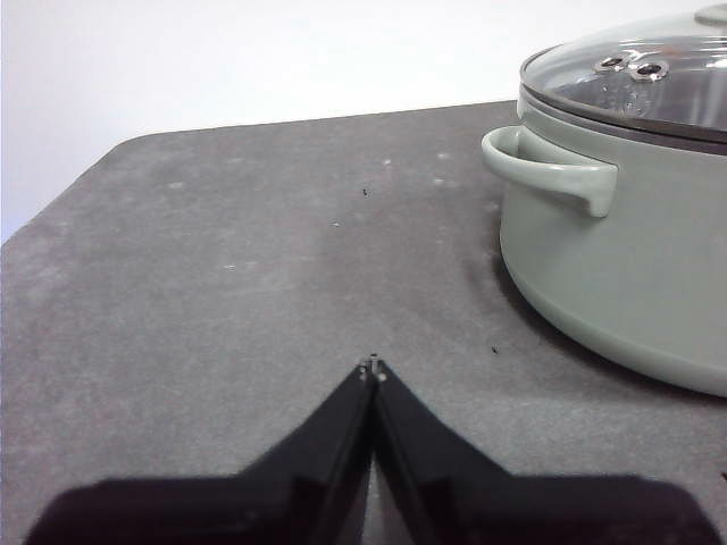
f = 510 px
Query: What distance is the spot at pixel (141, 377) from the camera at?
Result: 31.5 centimetres.
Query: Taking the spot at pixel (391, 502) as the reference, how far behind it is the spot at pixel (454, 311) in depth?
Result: 24.7 centimetres.
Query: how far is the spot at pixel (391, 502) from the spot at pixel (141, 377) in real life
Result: 26.2 centimetres.
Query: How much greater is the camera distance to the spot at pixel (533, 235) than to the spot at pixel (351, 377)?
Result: 17.0 centimetres.
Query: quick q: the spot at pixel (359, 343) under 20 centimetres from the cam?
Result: Nope.
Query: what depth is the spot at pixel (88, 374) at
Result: 32.1 centimetres.
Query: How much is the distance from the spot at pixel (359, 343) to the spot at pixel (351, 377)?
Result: 21.0 centimetres.
